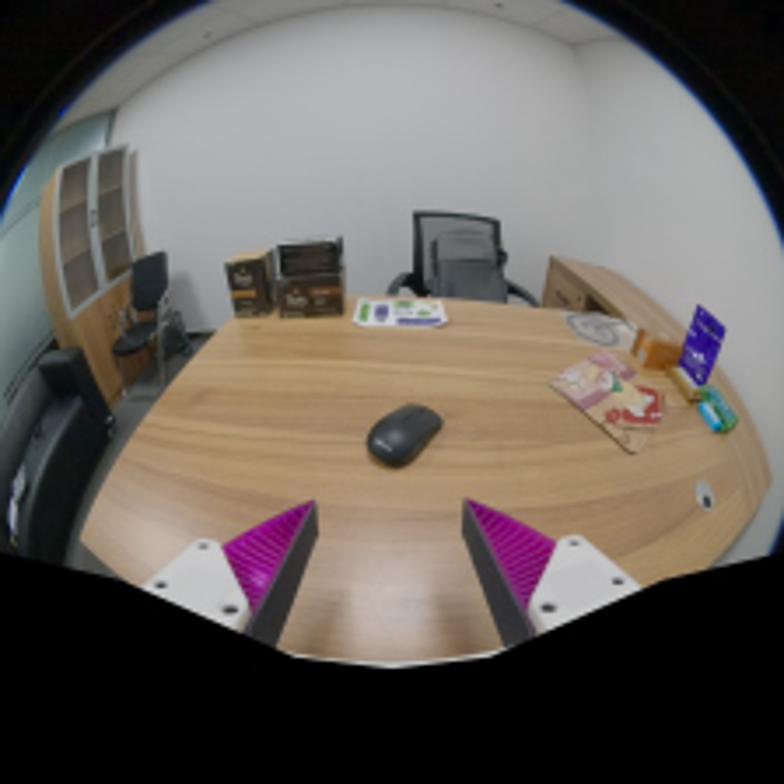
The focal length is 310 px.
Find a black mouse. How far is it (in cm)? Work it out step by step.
Pixel: (397, 439)
Endpoints: (388, 418), (420, 450)
Apparent size = √((420 − 388)² + (450 − 418)²) = 45 px
Real size ≈ 5.4 cm
Depth = focal length × real size ÷ apparent size = 310 × 5.4 ÷ 45 = 37.2 cm
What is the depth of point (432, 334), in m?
0.592
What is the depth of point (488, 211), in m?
1.459
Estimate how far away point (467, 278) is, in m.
1.194
